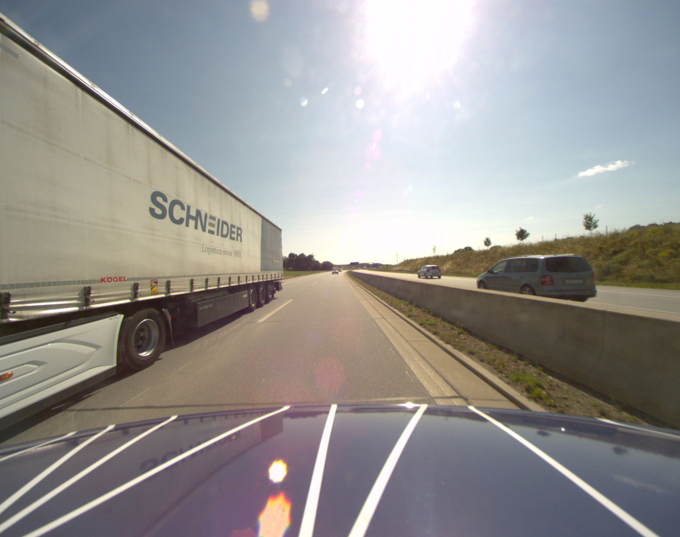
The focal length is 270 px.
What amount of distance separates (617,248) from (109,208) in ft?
99.0

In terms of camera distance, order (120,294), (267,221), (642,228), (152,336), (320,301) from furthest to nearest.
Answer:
(642,228) > (320,301) > (267,221) > (152,336) > (120,294)

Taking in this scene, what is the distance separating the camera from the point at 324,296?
51.4ft

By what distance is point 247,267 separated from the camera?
9.29 meters

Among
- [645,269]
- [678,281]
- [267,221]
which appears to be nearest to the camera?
[678,281]

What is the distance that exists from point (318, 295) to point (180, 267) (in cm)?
1120

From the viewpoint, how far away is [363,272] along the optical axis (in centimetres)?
3324

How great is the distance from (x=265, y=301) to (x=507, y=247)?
120ft

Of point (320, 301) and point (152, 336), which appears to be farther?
point (320, 301)

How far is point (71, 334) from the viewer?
3.41 metres

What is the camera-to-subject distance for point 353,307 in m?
11.3

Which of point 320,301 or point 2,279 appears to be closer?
point 2,279

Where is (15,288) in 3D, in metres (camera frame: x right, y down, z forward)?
(-3.16, 0.20, 2.50)

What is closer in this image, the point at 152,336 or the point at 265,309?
the point at 152,336

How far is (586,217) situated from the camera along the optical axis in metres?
31.0

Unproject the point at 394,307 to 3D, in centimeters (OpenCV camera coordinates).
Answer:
(207, 151, 1038)

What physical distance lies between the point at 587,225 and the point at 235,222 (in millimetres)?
38332

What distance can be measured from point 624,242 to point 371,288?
20.1 m

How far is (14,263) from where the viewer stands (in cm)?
251

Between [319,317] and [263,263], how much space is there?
3954 mm

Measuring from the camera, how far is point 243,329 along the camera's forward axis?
7511mm

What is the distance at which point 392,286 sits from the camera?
14497mm

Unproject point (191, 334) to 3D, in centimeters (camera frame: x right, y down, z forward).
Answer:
(-404, 179, 707)
